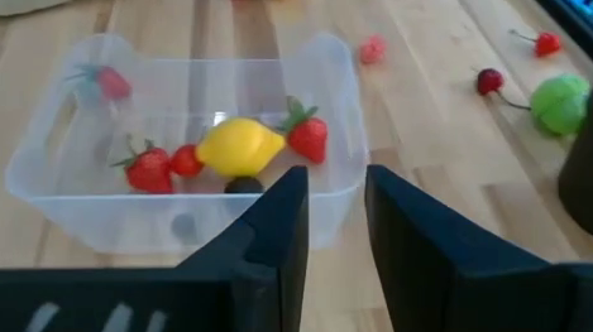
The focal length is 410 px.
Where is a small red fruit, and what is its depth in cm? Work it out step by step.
Position in the image: (185, 163)
Edge pixels: (179, 148), (191, 176)
Size in the image = √((191 - 179)² + (176 - 148)²) = 30 px
Actual size ≈ 2.2 cm
Distance from the camera = focal length · actual size / size in the image = 410 · 2.2 / 30 = 30.1 cm
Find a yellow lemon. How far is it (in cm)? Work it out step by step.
Position in the image: (240, 144)
Edge pixels: (216, 171), (260, 124)
Size in the image = √((260 - 216)² + (171 - 124)²) = 64 px
Actual size ≈ 4.6 cm
Distance from the camera = focal length · actual size / size in the image = 410 · 4.6 / 64 = 29.5 cm
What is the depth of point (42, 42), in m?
0.411
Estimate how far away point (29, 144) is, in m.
0.237
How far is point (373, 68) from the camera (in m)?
0.409
